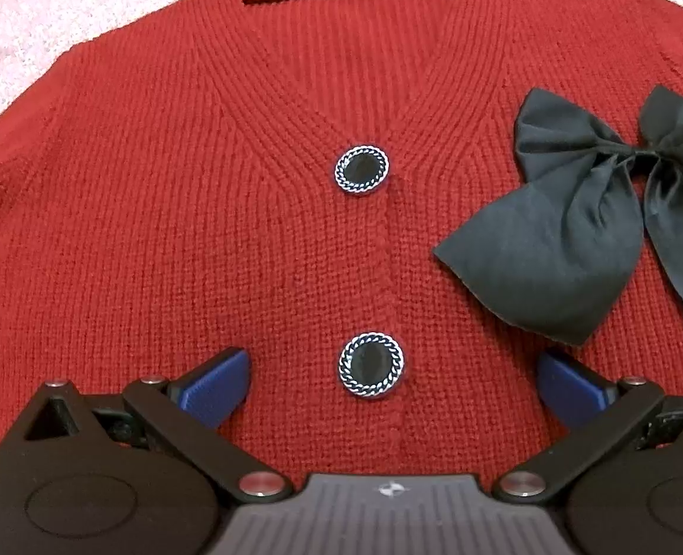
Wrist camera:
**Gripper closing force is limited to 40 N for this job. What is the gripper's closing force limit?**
40 N

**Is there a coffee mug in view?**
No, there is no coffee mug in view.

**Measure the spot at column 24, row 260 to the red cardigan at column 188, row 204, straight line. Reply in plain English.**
Close to 9.1 cm.

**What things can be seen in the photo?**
Red knitted cardigan, two buttons, dark bow, robot gripper, pale surface

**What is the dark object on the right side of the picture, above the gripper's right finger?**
It is a dark grey fabric bow.

